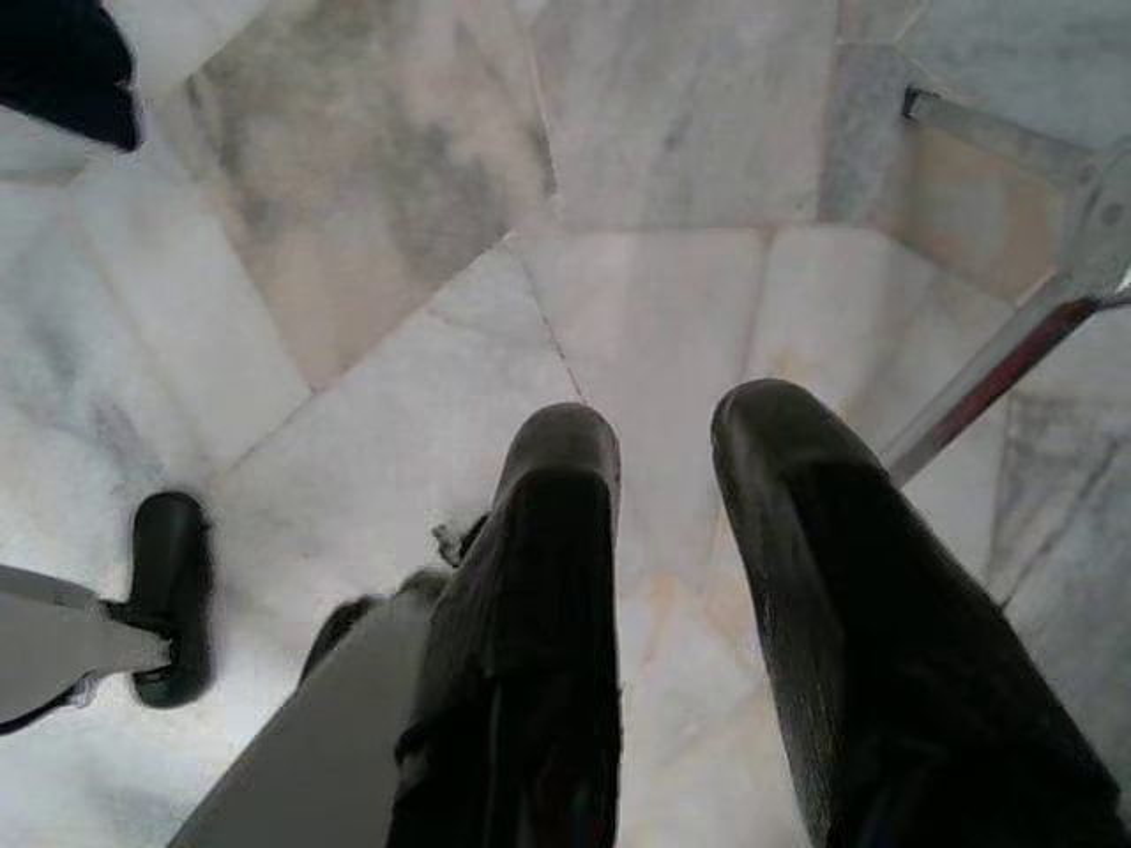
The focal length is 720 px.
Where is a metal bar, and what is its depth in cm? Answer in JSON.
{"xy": [1054, 313], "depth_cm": 36.9}
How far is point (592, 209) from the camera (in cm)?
65.8
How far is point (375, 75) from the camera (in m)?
0.657
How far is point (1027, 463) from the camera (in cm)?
65.9
